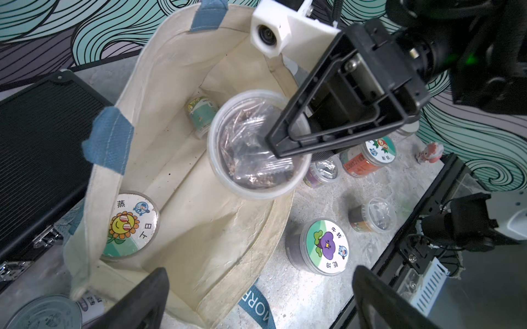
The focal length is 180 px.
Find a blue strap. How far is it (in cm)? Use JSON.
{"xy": [107, 145], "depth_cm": 12.0}
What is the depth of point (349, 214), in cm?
41.8
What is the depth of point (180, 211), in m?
0.345
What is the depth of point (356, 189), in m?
0.451
